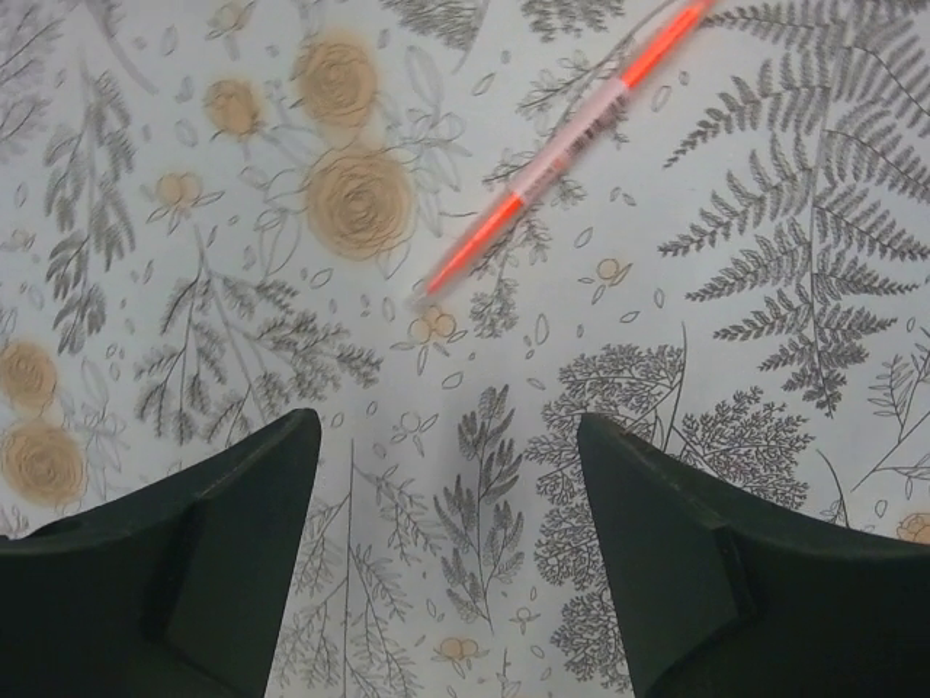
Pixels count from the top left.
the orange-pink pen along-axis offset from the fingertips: 9.7 centimeters
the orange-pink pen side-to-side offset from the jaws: 4.8 centimeters right
